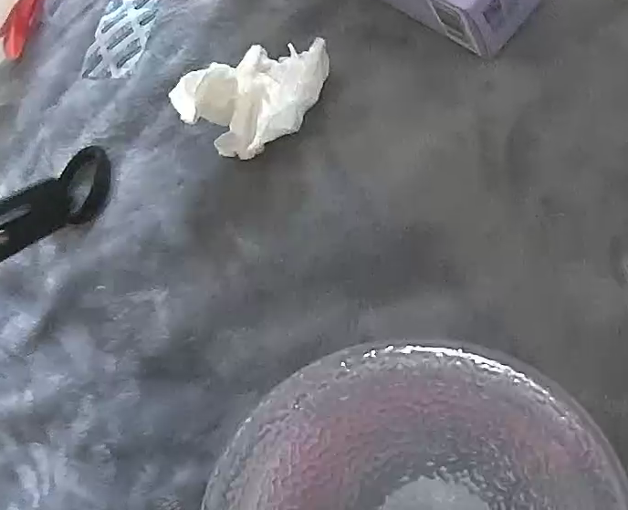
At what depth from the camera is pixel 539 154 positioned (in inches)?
6.64

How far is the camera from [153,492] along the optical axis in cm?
21.1

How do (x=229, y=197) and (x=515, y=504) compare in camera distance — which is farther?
(x=229, y=197)

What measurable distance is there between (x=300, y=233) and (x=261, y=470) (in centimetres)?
13.6

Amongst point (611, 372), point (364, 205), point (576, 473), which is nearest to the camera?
point (576, 473)

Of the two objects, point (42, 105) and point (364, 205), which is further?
point (42, 105)

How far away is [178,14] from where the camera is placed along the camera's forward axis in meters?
0.26

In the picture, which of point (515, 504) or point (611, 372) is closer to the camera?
point (515, 504)

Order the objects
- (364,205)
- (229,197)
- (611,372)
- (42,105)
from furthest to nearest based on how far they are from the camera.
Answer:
1. (42,105)
2. (229,197)
3. (364,205)
4. (611,372)

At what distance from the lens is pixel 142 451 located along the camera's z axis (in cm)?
21.6

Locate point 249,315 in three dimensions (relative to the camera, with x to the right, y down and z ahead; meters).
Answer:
(-0.024, 0.022, 0.204)

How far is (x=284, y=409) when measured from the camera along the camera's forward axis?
0.07 meters

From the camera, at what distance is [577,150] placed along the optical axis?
0.533 ft

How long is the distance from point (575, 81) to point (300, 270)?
115 mm

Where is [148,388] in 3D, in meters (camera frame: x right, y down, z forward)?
(-0.069, 0.053, 0.219)

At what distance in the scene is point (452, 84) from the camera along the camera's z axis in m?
0.19

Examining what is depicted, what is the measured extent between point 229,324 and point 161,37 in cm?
14.8

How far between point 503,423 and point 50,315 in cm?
24.3

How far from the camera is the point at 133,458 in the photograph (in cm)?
21.7

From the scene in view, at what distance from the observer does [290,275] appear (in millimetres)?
200

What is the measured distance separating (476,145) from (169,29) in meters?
0.17

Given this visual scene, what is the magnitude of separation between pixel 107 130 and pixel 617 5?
22.8 cm

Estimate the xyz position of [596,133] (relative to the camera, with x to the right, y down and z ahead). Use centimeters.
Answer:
(8.8, -4.0, 16.0)
